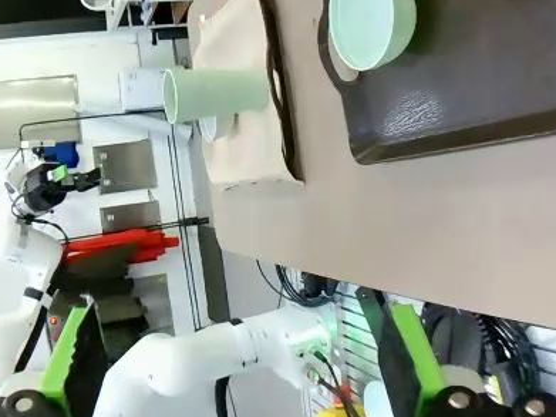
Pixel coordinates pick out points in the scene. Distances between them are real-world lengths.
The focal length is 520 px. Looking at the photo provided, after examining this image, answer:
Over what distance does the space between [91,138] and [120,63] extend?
0.714m

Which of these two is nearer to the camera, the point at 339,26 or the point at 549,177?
the point at 549,177

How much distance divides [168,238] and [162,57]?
1.603 metres

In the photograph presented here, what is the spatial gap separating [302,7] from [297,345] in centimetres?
66.4

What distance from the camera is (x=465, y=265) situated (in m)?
0.486

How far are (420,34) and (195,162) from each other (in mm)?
4130

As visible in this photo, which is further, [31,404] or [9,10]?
[9,10]

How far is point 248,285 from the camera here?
148.76 inches

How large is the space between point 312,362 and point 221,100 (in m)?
0.568

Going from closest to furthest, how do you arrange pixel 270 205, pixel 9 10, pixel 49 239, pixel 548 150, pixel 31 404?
pixel 31 404 → pixel 548 150 → pixel 270 205 → pixel 49 239 → pixel 9 10

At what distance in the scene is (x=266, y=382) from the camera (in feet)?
12.031

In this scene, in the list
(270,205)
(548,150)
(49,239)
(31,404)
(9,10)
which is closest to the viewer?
(31,404)

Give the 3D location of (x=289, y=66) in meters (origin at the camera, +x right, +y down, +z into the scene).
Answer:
(0.019, -0.209, 0.740)

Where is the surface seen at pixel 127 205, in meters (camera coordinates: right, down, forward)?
(-1.293, -0.016, 4.308)

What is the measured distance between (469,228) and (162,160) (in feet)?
13.745

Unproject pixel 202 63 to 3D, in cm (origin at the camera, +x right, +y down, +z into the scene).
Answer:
(-15.9, -30.9, 106.2)

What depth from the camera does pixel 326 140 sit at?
2.247 feet

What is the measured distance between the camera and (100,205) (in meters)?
4.213

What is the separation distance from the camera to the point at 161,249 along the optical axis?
169.85 inches

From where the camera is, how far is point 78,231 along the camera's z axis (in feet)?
13.593

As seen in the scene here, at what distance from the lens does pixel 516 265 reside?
1.393ft

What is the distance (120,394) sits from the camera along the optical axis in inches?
38.18

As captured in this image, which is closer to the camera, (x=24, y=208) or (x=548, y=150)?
(x=548, y=150)
